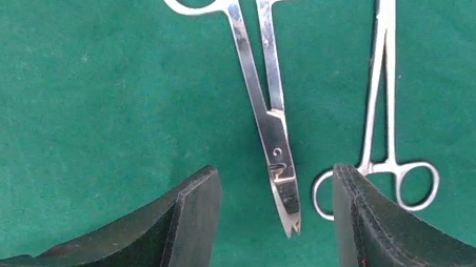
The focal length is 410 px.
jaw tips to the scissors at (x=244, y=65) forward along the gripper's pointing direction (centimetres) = 4
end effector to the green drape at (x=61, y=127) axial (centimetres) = 2
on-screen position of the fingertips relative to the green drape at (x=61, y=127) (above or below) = below
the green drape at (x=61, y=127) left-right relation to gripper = left
